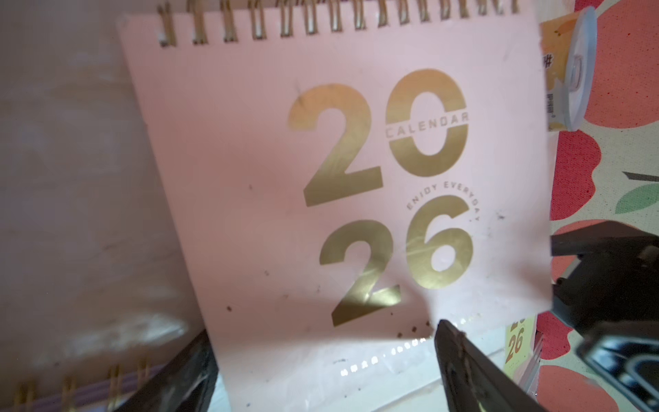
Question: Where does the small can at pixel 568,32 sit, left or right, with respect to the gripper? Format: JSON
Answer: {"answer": "right"}

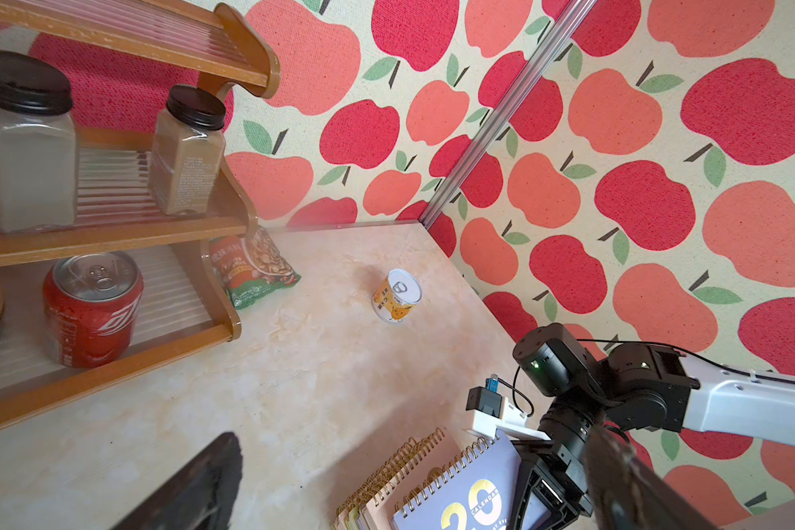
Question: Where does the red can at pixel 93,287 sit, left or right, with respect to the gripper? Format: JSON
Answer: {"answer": "left"}

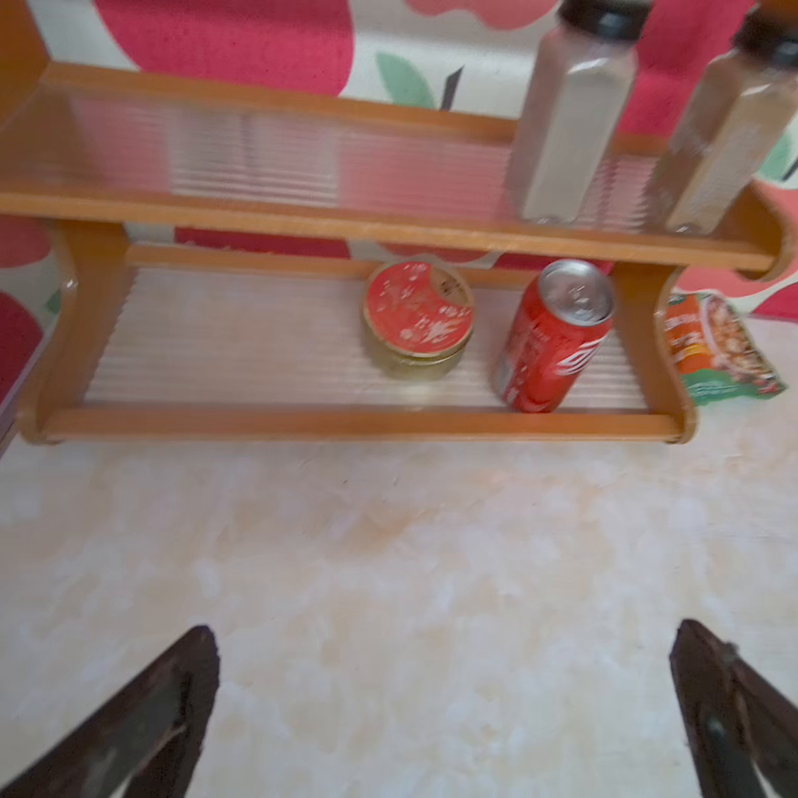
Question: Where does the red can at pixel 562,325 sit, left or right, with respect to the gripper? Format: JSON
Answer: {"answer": "right"}

